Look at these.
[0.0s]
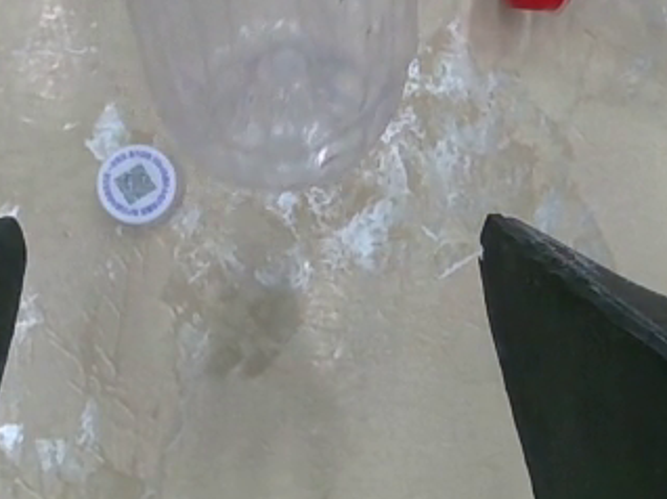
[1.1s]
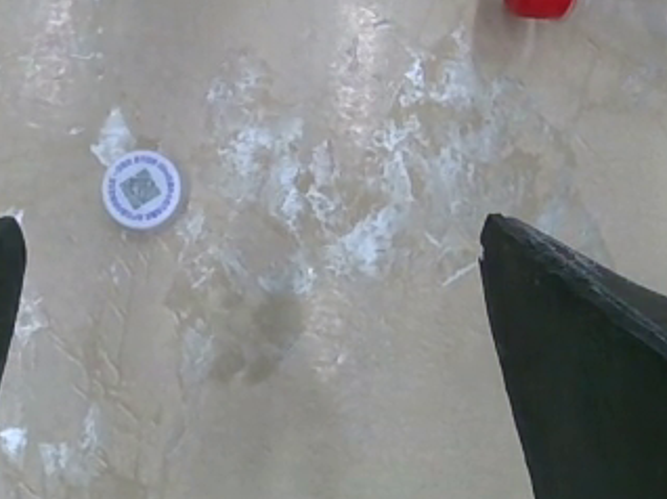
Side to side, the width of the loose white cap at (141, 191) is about 2.9 cm.
